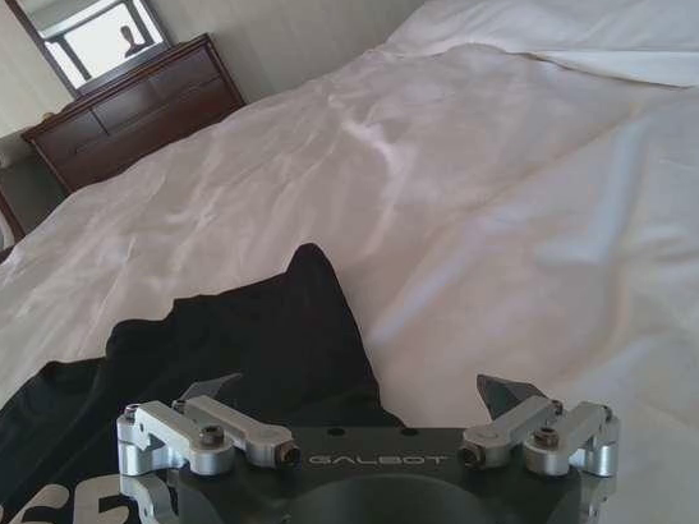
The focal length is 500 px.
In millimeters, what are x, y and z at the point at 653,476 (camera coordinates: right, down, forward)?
(120, 85, 197)

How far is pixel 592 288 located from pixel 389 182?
28.3cm

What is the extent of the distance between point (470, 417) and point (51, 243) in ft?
3.379

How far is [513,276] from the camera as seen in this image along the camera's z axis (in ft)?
1.029

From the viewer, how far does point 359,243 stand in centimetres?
45.9

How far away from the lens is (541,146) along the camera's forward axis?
0.437 meters

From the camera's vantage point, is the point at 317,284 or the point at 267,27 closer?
the point at 317,284

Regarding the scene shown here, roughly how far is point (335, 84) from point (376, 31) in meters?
2.261

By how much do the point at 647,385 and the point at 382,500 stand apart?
0.587 feet

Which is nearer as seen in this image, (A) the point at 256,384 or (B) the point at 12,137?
(A) the point at 256,384

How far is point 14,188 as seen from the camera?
8.519 feet

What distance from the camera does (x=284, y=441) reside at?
0.119m

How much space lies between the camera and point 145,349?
41.3cm

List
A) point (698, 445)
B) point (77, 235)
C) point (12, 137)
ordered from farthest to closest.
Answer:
point (12, 137)
point (77, 235)
point (698, 445)

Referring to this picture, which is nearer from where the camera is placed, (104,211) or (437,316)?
(437,316)

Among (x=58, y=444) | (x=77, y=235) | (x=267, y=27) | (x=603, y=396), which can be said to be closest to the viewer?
(x=603, y=396)

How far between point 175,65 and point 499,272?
2.750 m

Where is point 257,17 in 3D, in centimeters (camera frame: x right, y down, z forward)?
(-56.5, -150.3, 306.9)

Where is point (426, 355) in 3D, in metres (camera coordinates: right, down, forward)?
(0.045, 0.056, 0.297)

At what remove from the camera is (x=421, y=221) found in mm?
438

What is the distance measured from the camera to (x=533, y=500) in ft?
0.346

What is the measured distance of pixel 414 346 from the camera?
30.7cm

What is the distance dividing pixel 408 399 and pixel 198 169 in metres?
0.835
